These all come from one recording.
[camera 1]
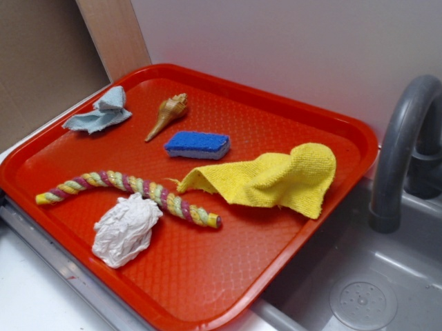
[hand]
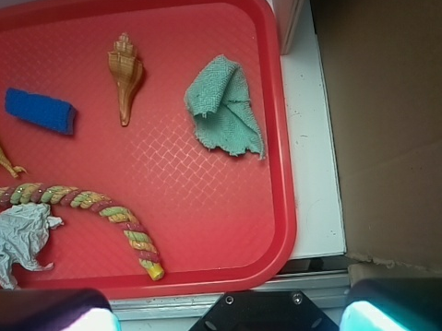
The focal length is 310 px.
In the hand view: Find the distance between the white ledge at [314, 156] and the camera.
About 12.3 inches.
